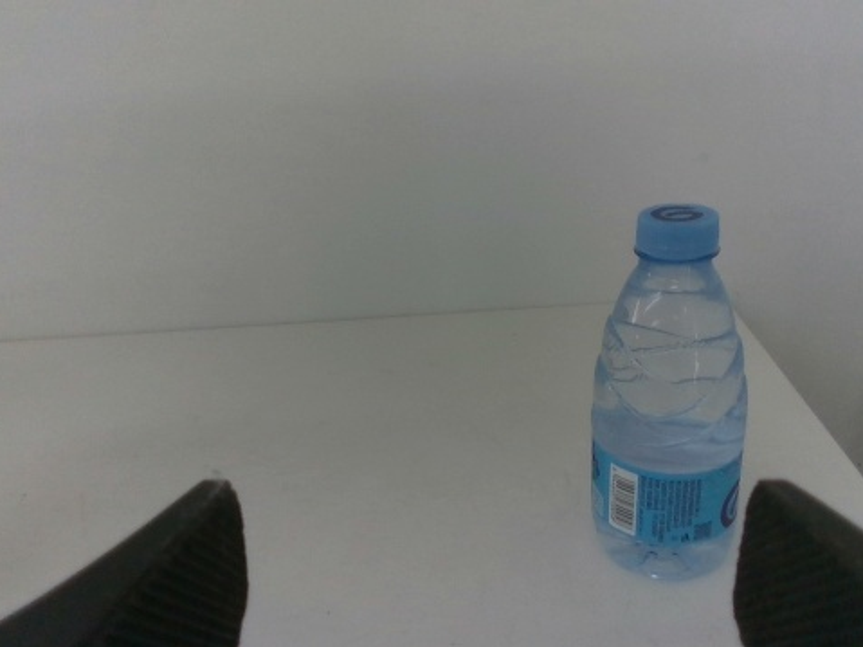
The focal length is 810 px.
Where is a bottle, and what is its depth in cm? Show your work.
Position in the image: (671, 397)
Edge pixels: (669, 206), (669, 579)
Span in the image = 579 − 206 = 373 px
Actual span ≈ 16.5 cm
Depth = focal length × actual span / span in the image = 810 × 16.5 / 373 = 35.8 cm
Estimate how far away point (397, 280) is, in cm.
64.7
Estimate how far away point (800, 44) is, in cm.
57.6
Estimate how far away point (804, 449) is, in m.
0.456
